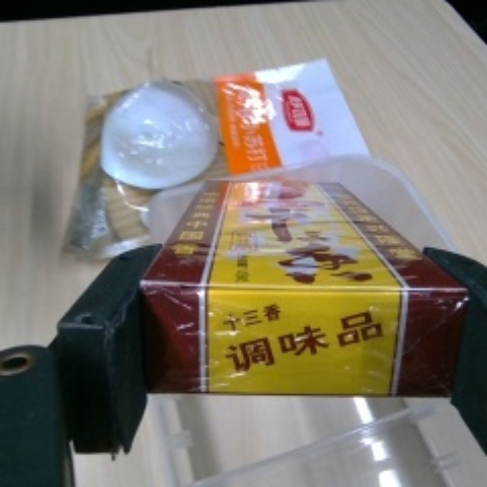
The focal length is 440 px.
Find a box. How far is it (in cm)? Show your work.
Location: (301, 305)
Edge pixels: (143, 284), (463, 291)
Size in the image = √((463 - 143)² + (291 - 284)²) = 320 px
Physical size ≈ 5.4 cm
Distance = focal length × physical size / size in the image = 440 × 5.4 / 320 = 7.4 cm
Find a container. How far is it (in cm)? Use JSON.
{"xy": [325, 453], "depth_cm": 23.1}
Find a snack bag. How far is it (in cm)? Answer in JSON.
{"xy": [191, 143], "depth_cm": 31.6}
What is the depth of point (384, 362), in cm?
7.7
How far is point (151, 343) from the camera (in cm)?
7.6
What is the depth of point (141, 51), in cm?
41.4
